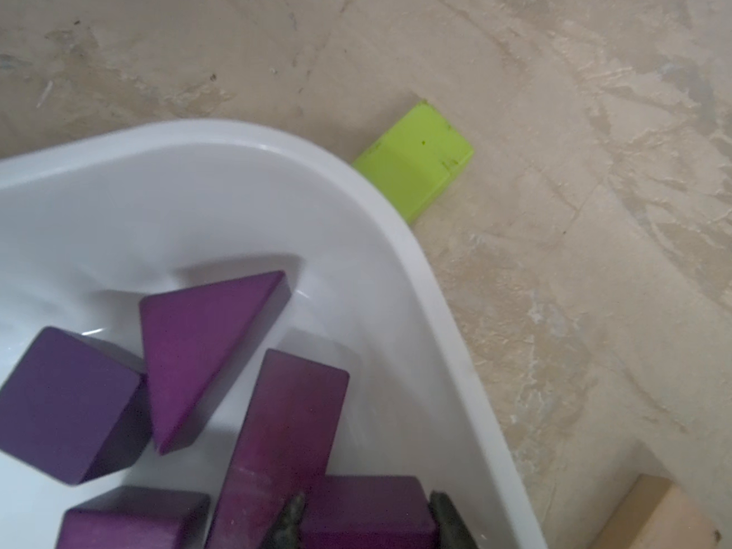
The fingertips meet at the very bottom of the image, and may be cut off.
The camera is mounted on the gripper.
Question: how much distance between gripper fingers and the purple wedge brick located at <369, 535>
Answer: 21 millimeters

